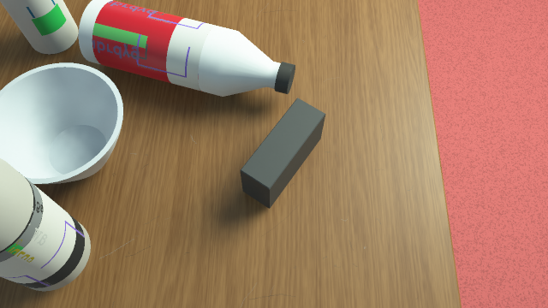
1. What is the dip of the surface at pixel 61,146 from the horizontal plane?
0°
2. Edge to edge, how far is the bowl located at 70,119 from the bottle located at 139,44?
34mm
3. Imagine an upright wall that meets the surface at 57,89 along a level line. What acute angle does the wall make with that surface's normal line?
65°
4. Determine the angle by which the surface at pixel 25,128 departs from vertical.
26°
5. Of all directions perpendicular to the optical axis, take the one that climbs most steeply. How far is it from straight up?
64°
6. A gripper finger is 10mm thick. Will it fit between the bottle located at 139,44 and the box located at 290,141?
Yep
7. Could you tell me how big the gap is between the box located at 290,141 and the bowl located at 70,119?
110mm
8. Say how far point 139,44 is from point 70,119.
105mm
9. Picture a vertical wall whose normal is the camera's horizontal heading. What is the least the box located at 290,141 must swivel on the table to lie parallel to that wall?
55°
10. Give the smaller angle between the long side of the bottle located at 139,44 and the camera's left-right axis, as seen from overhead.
17°
